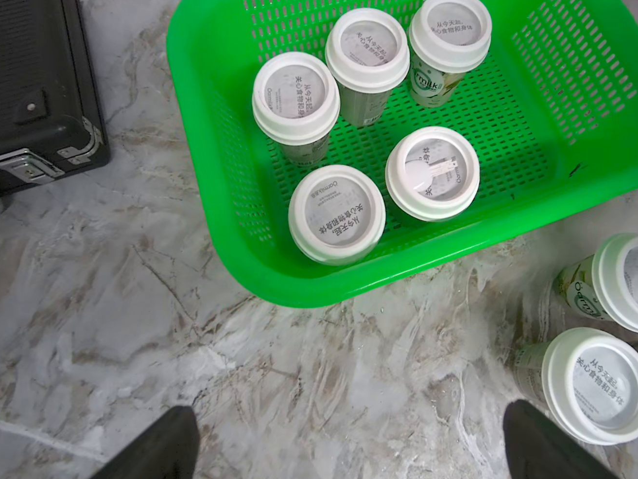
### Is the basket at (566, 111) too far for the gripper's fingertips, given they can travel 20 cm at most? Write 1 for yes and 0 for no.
1

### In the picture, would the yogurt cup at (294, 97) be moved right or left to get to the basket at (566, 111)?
right

